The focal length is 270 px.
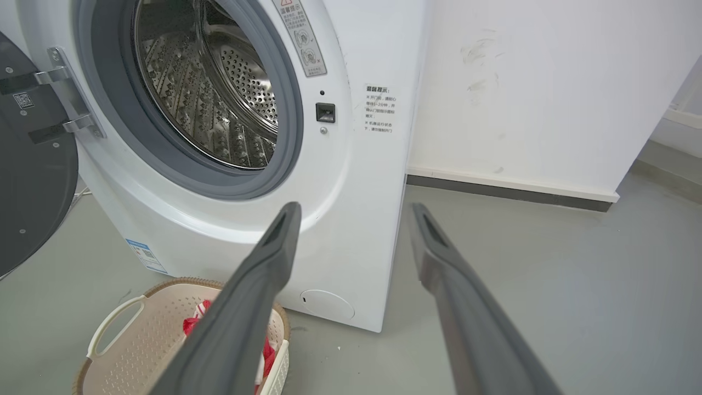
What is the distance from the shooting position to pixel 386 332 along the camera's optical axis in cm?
59.2

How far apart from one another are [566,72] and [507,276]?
1.827 ft

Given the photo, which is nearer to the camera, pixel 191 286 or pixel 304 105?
pixel 304 105

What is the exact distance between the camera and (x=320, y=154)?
1.168 ft

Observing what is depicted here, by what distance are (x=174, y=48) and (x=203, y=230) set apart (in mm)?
389

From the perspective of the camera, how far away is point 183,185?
46.7 centimetres

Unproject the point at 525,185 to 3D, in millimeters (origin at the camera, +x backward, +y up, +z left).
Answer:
(-897, 29, -588)

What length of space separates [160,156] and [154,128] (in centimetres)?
6.3

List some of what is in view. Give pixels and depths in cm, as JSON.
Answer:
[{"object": "basket", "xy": [131, 339], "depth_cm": 47.1}]

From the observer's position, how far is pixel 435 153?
36.82 inches

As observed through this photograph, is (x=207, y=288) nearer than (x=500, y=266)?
Yes

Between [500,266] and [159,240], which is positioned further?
[500,266]

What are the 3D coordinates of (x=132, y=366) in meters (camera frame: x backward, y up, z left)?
(-0.470, -0.314, 0.393)

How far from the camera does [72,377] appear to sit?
508 millimetres

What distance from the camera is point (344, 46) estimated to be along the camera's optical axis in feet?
0.826

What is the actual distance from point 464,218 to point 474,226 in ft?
0.135

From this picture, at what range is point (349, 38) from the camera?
0.247 meters

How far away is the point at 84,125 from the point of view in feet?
1.380
